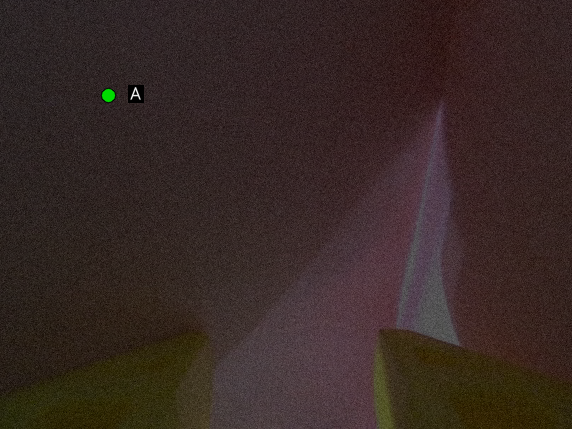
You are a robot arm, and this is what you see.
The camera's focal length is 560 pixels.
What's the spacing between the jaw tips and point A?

0.055 m

